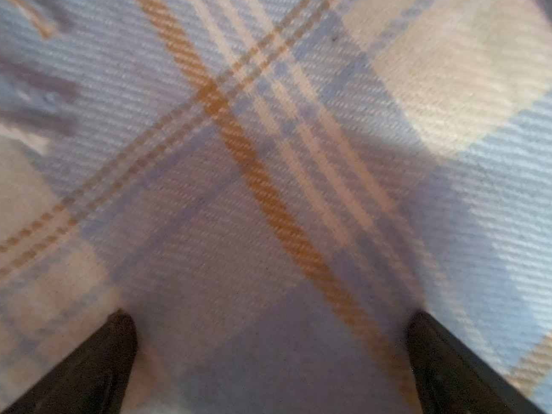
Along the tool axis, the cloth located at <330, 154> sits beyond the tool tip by 22mm.
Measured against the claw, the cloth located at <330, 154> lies right.
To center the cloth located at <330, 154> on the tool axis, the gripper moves 20mm right and 49mm up.
